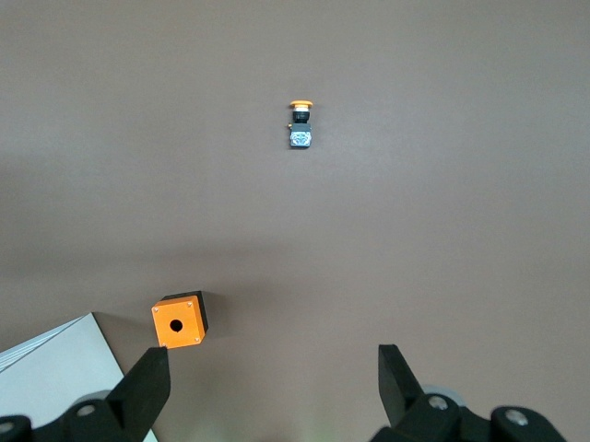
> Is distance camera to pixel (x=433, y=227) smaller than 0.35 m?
No.
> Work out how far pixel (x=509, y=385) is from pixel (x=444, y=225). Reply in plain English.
My estimate is 0.350 m.
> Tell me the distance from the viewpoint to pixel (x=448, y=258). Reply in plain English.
Roughly 0.666 m.
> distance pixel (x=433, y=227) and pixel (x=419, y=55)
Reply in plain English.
Estimated: 0.309 m.
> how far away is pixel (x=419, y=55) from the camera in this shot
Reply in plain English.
About 0.624 m from the camera.
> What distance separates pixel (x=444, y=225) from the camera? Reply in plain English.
It's 0.659 m away.
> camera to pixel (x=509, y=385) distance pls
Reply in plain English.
It's roughly 0.695 m from the lens.
